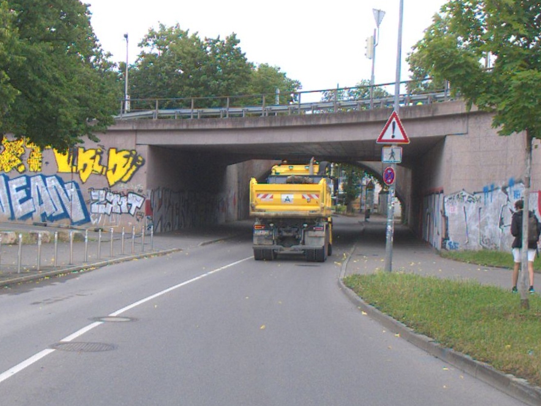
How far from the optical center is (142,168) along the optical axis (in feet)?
165

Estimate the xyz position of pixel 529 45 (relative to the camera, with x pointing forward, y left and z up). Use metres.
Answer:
(14.14, -3.55, 2.08)

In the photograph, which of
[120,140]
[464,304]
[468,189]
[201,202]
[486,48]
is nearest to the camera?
[486,48]

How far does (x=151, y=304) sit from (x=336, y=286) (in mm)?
7003

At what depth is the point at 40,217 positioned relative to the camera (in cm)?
5195

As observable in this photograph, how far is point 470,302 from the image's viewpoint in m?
16.5

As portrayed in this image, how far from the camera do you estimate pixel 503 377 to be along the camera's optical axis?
987cm

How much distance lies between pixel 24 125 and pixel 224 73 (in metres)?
44.0

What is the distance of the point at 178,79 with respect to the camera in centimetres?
7937

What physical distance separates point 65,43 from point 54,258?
40.1ft

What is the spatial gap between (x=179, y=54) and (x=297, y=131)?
1360 inches

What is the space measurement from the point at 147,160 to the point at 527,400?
138 ft

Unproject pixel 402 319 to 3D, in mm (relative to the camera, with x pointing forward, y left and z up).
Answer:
(14596, -1901, -1619)

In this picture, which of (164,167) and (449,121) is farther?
(164,167)

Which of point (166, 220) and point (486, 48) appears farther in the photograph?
point (166, 220)

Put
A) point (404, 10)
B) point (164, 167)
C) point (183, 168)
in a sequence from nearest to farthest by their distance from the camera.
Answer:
1. point (404, 10)
2. point (164, 167)
3. point (183, 168)

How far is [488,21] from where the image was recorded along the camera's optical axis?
14356mm

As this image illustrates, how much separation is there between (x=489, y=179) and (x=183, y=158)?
2619 cm

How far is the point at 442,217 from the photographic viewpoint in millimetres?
39883

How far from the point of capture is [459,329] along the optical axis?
41.4ft

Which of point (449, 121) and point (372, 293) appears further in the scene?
point (449, 121)

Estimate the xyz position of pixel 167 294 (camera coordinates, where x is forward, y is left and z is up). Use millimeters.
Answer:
(19463, 2028, -1733)

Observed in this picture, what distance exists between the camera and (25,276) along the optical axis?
22.6 metres
